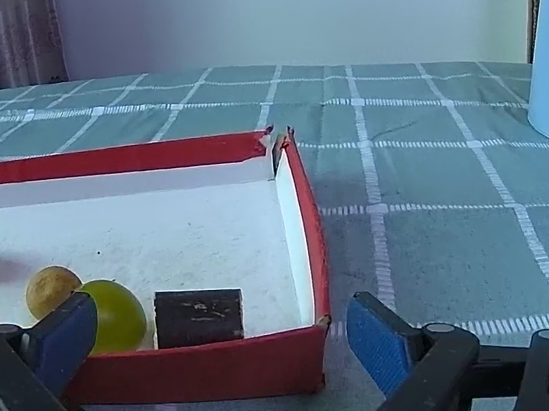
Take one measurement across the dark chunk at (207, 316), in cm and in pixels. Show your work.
True size ≈ 3.3 cm
Opposite edges: (154, 320), (242, 315)
Size in the image = √((242 - 154)² + (320 - 315)²) = 88 px
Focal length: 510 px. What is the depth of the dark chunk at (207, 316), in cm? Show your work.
Distance = focal length · true size / size in the image = 510 · 3.3 / 88 = 19.1 cm
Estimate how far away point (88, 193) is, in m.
0.35
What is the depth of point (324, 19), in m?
1.09
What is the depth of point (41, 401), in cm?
6.7
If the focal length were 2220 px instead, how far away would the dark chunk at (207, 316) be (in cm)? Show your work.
Distance = focal length · true size / size in the image = 2220 · 3.3 / 88 = 83.2 cm
